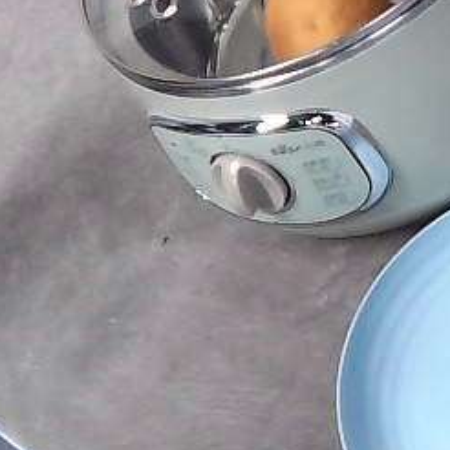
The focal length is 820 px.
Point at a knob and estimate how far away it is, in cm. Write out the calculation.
Location: (253, 187)
Edges: (216, 185), (288, 185)
Apparent span = 288 - 216 = 72 px
Actual span ≈ 3.6 cm
Depth = focal length * actual span / apparent span = 820 * 3.6 / 72 = 41.0 cm
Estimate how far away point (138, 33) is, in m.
0.429
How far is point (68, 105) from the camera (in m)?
0.625
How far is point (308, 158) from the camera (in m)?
0.368
